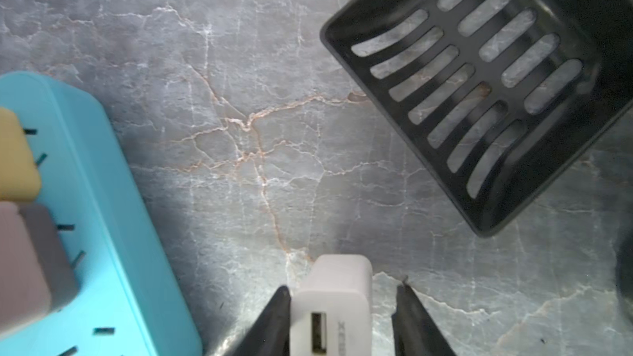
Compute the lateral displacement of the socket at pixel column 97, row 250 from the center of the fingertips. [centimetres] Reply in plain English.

The left-right offset of the socket at pixel column 97, row 250 with respect to the end effector is 9.7cm left.

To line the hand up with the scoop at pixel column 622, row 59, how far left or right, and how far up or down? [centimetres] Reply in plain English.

The gripper is lined up with the scoop at pixel column 622, row 59 once it moves 12.2cm right and 7.2cm up.

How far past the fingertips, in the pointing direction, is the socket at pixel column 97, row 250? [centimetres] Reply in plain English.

The socket at pixel column 97, row 250 lies ahead of the gripper tips, along the gripper axis, by 1.4cm.

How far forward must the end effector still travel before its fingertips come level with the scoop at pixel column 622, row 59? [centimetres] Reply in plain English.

For the fingertips to be even with the scoop at pixel column 622, row 59, the arm must advance 5.8cm.

